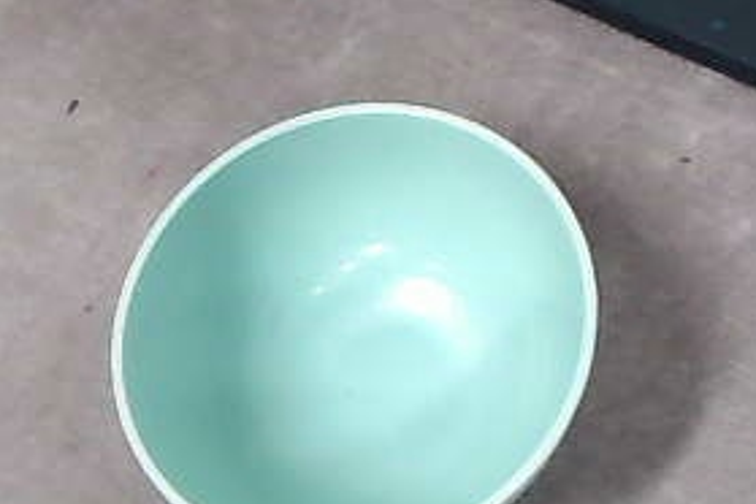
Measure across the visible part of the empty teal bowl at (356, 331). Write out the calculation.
True size ~ 11.3 cm
Edge pixels: (112, 334), (594, 334)
Size in the image = 594 - 112 = 482 px
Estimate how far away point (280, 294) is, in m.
0.34
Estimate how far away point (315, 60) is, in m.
0.39
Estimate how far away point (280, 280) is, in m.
0.34
